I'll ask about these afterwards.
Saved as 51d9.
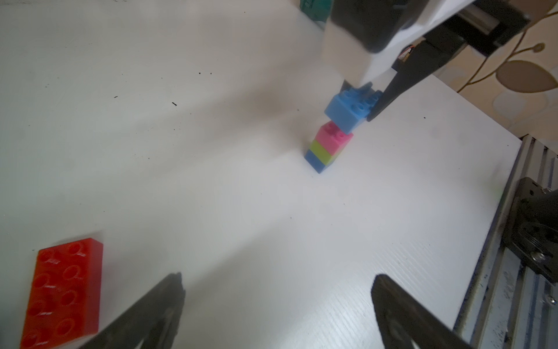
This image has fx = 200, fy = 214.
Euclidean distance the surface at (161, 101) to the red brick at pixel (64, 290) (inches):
8.4
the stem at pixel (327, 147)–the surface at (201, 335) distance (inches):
8.3
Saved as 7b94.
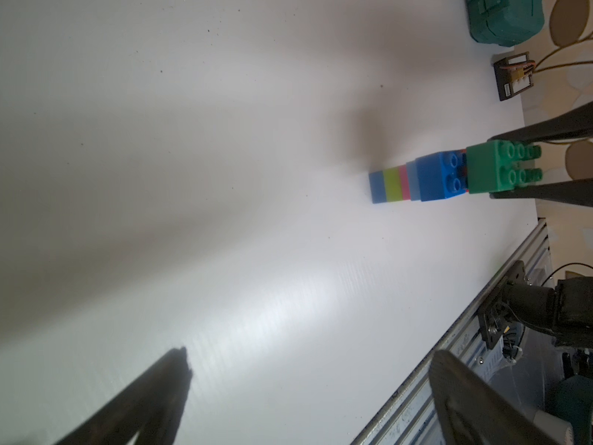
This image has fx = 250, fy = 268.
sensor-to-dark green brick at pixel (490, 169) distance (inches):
6.5
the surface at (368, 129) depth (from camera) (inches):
10.4
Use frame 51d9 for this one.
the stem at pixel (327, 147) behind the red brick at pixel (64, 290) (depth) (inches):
3.8
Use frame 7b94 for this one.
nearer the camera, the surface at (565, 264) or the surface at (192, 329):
surface at (192, 329)
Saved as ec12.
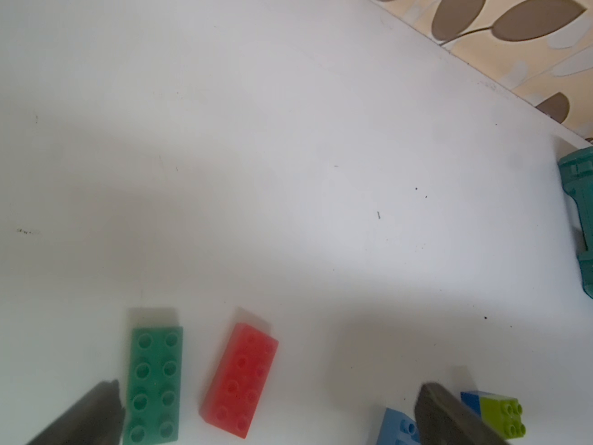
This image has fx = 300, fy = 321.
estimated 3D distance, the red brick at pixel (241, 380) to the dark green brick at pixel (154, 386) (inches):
2.2
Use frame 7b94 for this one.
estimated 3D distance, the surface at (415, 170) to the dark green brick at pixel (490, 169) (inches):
2.0
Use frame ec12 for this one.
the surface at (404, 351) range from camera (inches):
12.3
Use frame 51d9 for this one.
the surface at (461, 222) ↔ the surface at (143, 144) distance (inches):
17.3
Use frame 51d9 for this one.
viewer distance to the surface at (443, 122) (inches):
16.2
